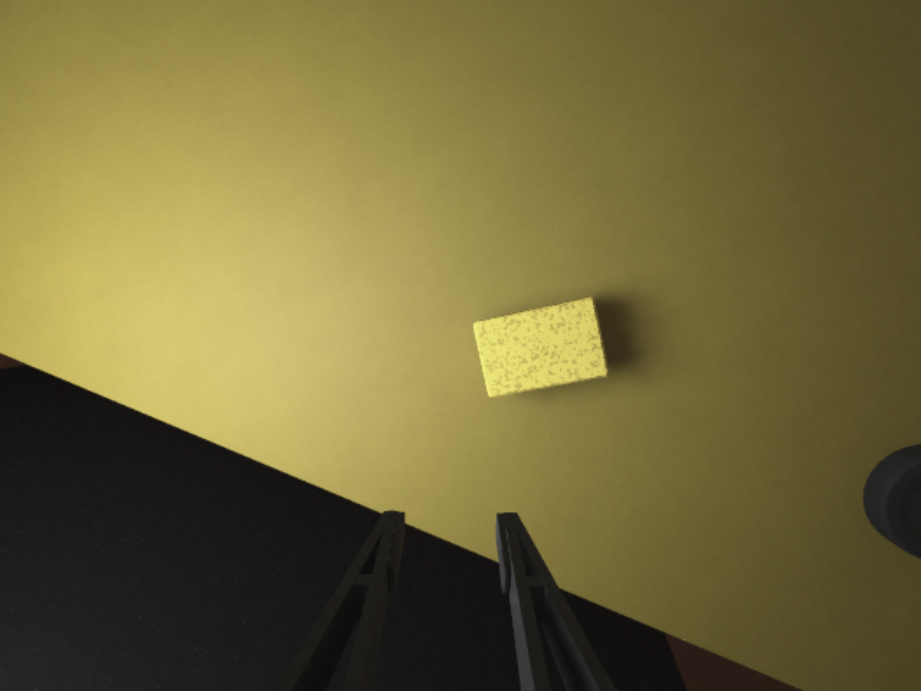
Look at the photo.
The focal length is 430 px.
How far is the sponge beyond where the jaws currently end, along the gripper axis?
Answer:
About 24.9 cm
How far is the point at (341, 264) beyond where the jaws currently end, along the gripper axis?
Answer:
About 33.1 cm
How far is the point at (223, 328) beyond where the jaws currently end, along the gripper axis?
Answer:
About 34.1 cm
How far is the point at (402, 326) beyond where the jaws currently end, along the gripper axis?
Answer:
About 31.0 cm
